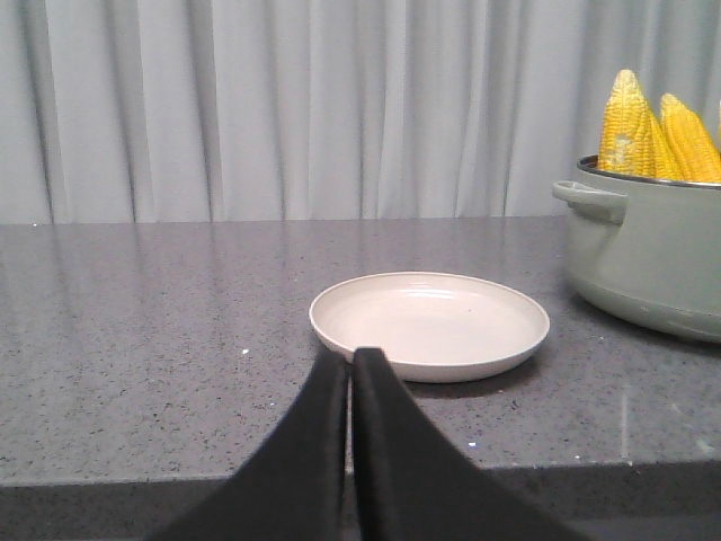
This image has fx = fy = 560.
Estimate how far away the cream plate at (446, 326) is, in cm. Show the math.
Physical size ≈ 18.8 cm
Edge pixels: (313, 326), (549, 326)
Size in pixels = 549 - 313 = 236 px
Depth = focal length × physical size / size in pixels = 560 × 18.8 / 236 = 44.6 cm
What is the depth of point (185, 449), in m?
0.342
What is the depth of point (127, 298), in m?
0.590
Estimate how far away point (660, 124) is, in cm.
60.4
